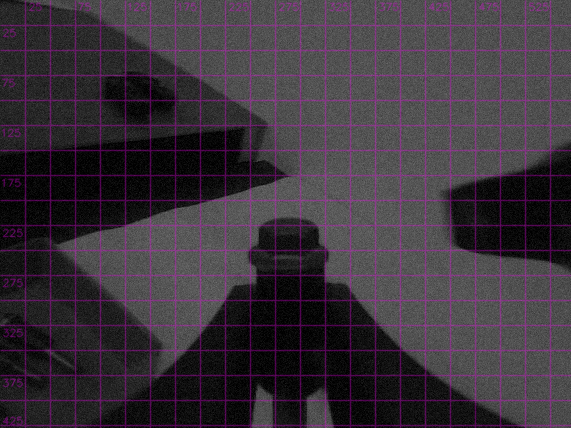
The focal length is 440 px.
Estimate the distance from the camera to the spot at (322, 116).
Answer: 69.8 centimetres
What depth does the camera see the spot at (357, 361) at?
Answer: 8.0 centimetres
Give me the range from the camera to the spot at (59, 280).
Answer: 37.8 centimetres
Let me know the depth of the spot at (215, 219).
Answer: 56.9 centimetres
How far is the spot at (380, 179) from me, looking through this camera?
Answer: 66.4 centimetres
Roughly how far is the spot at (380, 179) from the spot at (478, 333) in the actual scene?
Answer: 24.6 centimetres
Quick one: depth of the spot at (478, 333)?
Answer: 58.1 centimetres
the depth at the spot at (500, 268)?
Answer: 58.3 centimetres
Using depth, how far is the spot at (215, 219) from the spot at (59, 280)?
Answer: 22.0 centimetres
